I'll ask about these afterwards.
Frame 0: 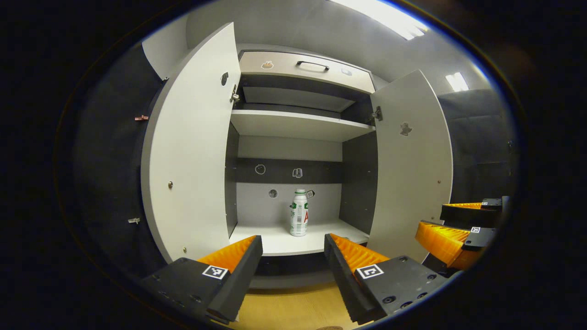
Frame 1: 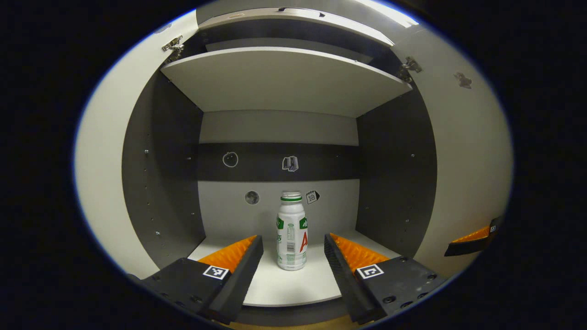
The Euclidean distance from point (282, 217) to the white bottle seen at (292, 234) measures 4.0 cm.
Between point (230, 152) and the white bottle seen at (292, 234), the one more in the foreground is the white bottle seen at (292, 234).
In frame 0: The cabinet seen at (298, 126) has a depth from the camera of 50.0 cm.
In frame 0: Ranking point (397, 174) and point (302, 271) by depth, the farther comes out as point (302, 271).
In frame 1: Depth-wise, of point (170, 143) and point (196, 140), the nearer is point (170, 143).
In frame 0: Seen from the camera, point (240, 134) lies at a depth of 61.9 cm.
